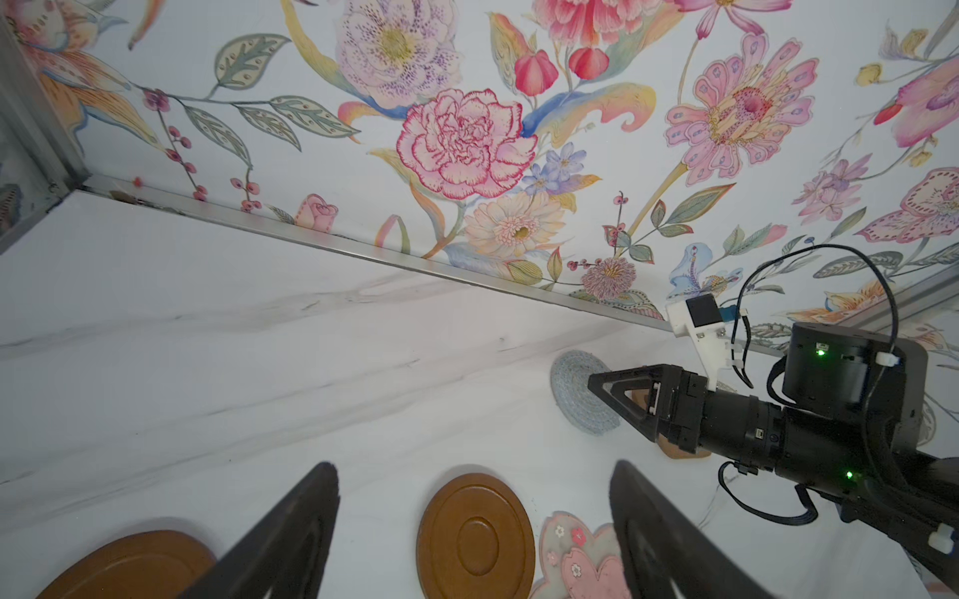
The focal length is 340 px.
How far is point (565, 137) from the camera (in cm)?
38.9
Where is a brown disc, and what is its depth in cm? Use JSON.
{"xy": [474, 539], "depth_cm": 30.3}
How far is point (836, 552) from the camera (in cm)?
43.1
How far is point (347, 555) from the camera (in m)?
0.273
